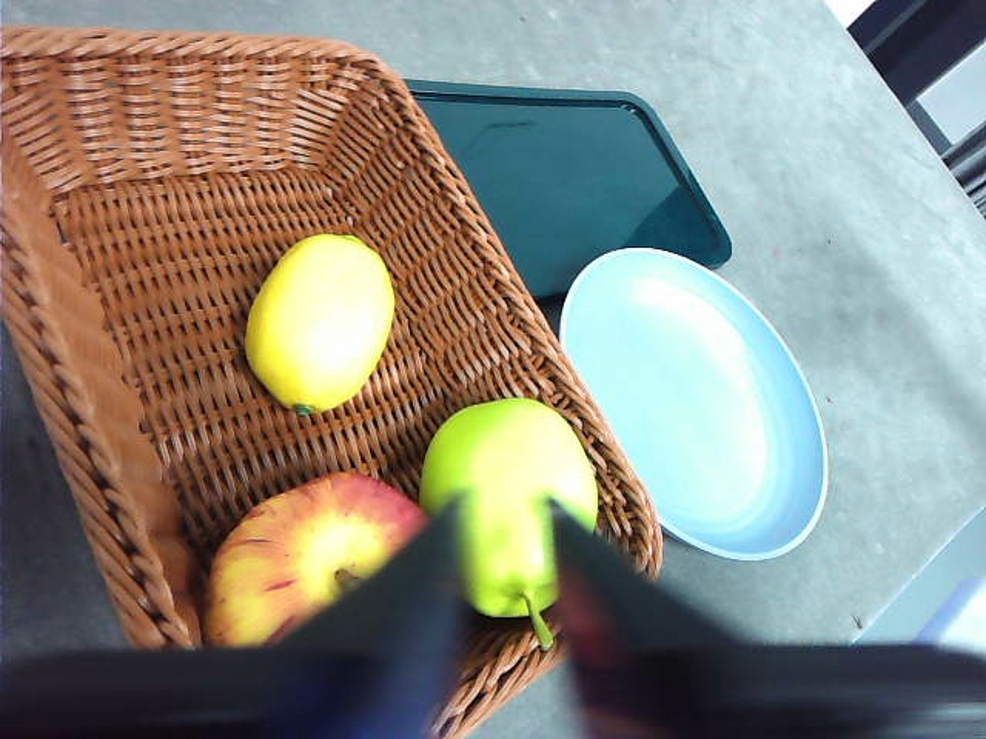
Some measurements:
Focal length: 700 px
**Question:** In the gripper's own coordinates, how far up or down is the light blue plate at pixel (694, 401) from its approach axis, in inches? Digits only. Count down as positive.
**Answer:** 4.0

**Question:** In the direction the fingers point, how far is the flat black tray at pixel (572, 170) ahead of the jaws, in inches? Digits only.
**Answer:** 15.6

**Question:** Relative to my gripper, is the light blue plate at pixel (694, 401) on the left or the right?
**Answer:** right

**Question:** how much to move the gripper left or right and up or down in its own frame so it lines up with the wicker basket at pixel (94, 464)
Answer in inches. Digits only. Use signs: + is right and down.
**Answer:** -4.8, 1.1

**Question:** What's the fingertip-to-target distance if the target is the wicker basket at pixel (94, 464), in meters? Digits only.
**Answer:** 0.147

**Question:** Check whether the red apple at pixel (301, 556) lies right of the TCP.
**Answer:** no

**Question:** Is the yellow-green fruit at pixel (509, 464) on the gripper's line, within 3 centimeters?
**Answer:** no

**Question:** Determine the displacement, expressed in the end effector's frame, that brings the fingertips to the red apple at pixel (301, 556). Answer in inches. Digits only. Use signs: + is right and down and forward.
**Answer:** -2.4, 2.2, 2.9

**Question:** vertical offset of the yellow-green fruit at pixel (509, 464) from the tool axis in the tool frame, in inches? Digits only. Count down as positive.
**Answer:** 2.0

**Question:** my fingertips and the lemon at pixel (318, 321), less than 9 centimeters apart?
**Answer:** no

